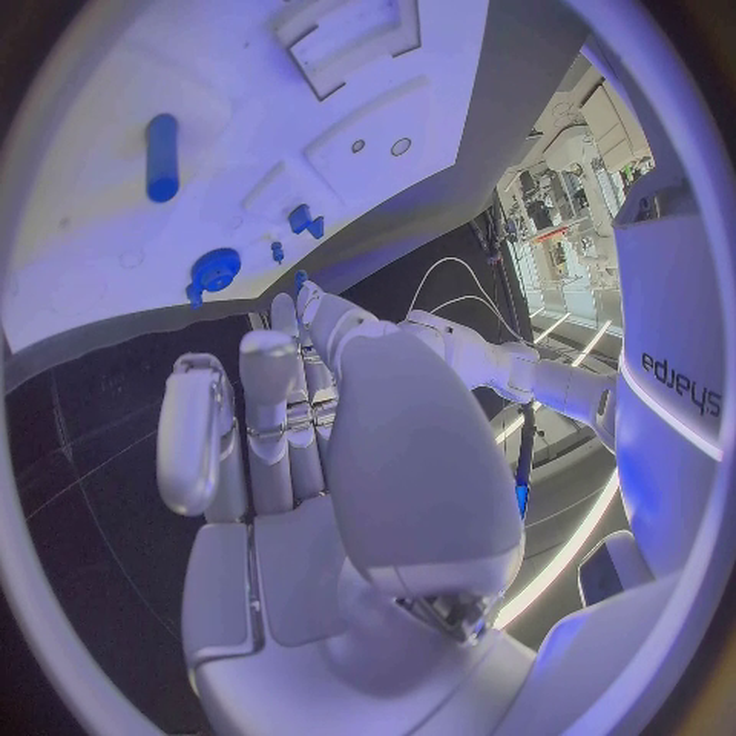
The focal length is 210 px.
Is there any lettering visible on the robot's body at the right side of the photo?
Yes, there is.
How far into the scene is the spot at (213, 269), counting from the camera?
The camera is 8 in from the spot at (213, 269).
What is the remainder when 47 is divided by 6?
The remainder is 5.
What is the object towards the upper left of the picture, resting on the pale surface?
It is a plain blue cylinder-shaped piece with rounded ends.
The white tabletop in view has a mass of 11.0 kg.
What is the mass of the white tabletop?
The mass of the white tabletop is 11.0 kg.
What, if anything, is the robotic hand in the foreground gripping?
The robotic hand does not appear to be gripping anything.
